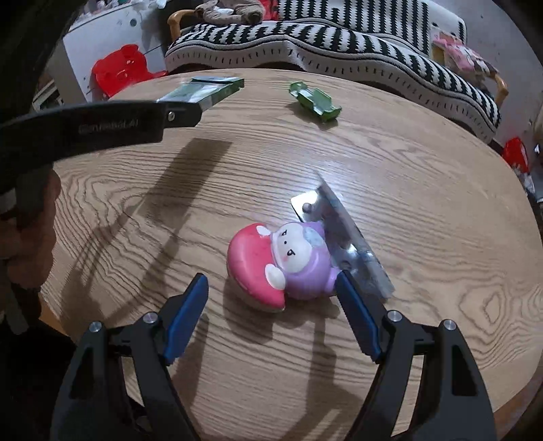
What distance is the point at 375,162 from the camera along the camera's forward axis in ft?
0.68

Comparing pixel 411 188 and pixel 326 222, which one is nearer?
pixel 326 222

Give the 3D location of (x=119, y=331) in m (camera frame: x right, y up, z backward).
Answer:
(-0.066, -0.047, -0.062)

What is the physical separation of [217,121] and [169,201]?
0.439ft

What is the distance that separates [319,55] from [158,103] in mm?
795

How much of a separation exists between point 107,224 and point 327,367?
248mm

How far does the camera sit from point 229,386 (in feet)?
0.36

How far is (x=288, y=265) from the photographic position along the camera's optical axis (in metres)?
0.12

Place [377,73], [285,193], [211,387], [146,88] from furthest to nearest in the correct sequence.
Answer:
1. [377,73]
2. [146,88]
3. [285,193]
4. [211,387]

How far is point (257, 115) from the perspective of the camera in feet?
0.83

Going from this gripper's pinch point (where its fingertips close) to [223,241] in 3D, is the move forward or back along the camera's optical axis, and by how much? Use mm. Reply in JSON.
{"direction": "forward", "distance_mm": 35}

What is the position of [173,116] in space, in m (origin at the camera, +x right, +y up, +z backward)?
(-0.063, 0.067, -0.109)

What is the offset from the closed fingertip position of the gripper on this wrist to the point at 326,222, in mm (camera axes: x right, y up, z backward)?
(44, 36, -40)

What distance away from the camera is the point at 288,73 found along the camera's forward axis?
0.33 m

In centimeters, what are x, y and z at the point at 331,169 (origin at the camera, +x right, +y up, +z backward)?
(5.9, 5.3, -20.1)

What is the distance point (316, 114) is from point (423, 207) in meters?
0.17

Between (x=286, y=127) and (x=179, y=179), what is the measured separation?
140mm

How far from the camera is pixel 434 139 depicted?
0.792 ft

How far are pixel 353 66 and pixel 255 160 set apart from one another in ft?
2.33

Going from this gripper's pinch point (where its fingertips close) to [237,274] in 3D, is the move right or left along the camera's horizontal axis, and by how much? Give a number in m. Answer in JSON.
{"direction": "left", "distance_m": 0.021}

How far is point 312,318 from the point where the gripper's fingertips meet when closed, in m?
0.04

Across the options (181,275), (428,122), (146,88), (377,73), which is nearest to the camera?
(181,275)

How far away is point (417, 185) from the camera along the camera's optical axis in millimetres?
192

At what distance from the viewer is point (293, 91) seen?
0.817 feet

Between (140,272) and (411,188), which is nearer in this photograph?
(140,272)

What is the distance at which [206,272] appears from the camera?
0.15m
